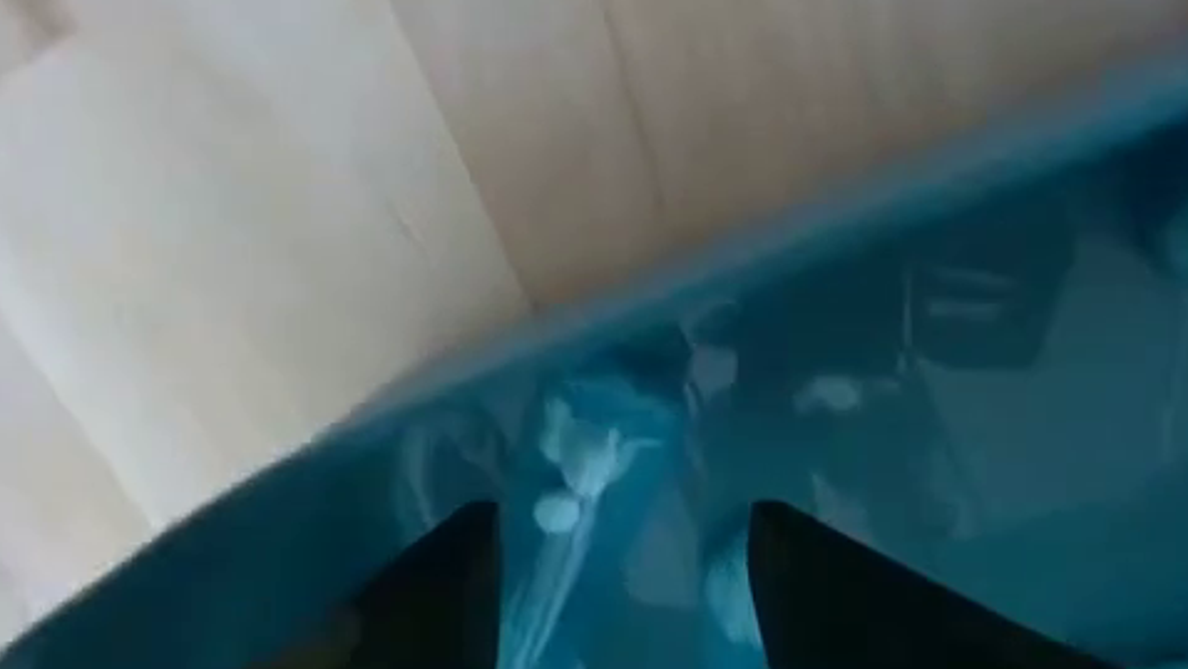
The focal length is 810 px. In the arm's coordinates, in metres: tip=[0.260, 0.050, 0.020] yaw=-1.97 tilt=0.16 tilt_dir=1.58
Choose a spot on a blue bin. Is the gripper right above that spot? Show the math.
Blue bin: pixel (948, 443)
Where the gripper would land: (637, 479)
Gap right in the image: about 0.048 m
Gap up in the image: about 0.005 m
Image right, in the arm's axes = (cos(yaw), sin(yaw)) = (cos(-1.97), sin(-1.97)) = (-0.389, -0.921)
Image up, in the arm's axes = (-sin(yaw), cos(yaw)) = (0.921, -0.389)
Move = gap right * image right + gap up * image up = 0.048 * (-0.389, -0.921) + 0.005 * (0.921, -0.389) = (-0.014, -0.046) m
Goal = tip + move = (0.260, 0.050) + (-0.014, -0.046) = (0.246, 0.004) m
Length of the move = sqrt((-0.014)^2 + (-0.046)^2) = 0.048 m
Lined up (within 0.02 m)? 0.048 >= 0.02, so no
